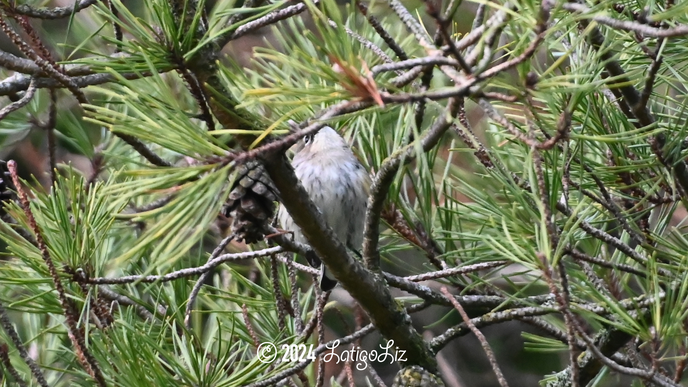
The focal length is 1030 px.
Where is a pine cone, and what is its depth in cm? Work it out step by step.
Position in the image: (251, 202)
Endpoints: (247, 242), (255, 160)
Size in pixels = √((255 - 247)² + (242 - 160)²) = 82 px
Actual size ≈ 5.3 cm
Depth = focal length · actual size / size in pixels = 1030 · 5.3 / 82 = 66.6 cm
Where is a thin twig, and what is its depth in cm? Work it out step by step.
Position in the image: (184, 270)
Endpoints: (77, 279), (282, 250)
Size in pixels = √((282 - 77)² + (279 - 250)²) = 207 px
Actual size ≈ 15.4 cm
Depth = focal length · actual size / size in pixels = 1030 · 15.4 / 207 = 76.6 cm
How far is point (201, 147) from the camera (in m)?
0.585
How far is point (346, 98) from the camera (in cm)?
57.0
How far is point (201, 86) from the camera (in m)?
0.652
